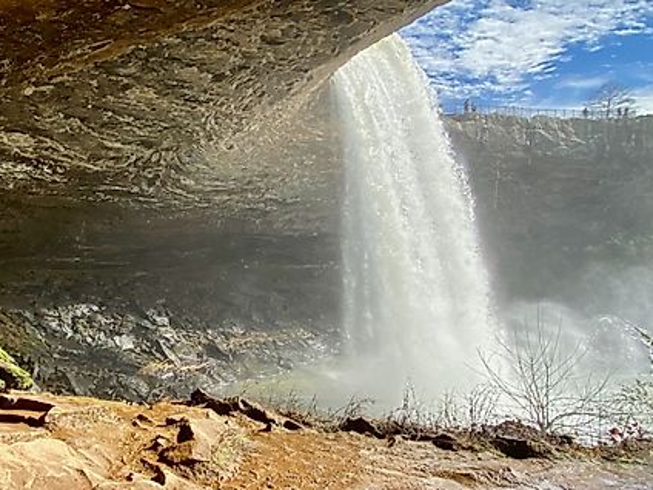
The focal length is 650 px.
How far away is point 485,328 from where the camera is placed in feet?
57.9

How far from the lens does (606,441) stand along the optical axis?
5.88 meters

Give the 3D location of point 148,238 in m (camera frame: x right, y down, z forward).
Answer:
(-3.45, -0.14, 12.11)

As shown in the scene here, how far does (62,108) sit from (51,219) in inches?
159

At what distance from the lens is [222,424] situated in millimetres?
4627

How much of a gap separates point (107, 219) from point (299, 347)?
7.59m

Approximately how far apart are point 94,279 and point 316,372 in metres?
5.64

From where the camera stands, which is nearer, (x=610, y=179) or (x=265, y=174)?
(x=265, y=174)

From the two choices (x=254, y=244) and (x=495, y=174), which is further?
(x=495, y=174)

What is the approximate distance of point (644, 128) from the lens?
24928 millimetres

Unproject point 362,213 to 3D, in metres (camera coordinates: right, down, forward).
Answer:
(0.74, -0.72, 15.22)

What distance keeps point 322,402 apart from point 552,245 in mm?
14815

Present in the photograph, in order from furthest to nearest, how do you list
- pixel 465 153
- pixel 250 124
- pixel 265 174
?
1. pixel 465 153
2. pixel 265 174
3. pixel 250 124

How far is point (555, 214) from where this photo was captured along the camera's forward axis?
2445 centimetres

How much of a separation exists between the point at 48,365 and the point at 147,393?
1891mm

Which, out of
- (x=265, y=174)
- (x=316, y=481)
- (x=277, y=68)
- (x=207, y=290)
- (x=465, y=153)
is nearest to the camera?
(x=316, y=481)

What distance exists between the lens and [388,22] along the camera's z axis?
6.39 m

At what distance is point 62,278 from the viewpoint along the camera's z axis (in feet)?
39.8

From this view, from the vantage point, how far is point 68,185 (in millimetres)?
8174

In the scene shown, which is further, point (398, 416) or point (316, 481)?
point (398, 416)

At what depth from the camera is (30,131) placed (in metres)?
6.23

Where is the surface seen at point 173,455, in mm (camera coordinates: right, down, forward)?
(-932, 1278, 3798)

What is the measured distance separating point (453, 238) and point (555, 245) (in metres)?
8.04
